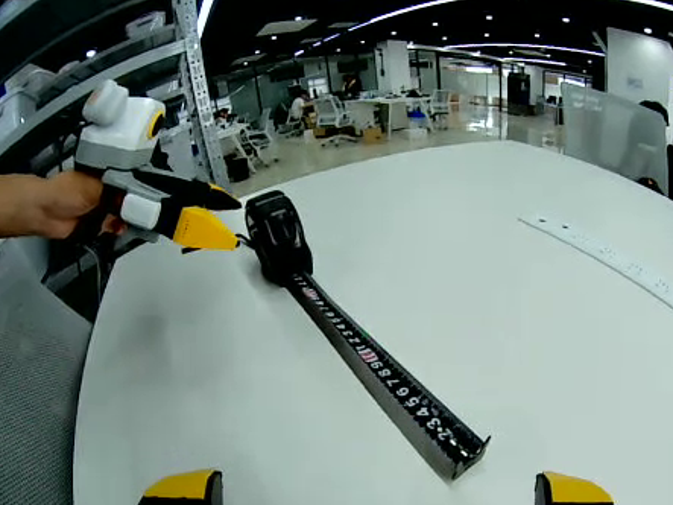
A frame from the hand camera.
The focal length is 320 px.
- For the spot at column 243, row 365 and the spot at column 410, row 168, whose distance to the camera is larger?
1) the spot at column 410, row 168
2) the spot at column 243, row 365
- 1
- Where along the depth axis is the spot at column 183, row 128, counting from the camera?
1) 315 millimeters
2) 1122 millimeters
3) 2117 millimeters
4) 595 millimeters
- 2
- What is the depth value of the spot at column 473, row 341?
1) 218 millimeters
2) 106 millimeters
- 1
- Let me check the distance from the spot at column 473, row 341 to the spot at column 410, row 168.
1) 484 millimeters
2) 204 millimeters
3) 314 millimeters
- 1
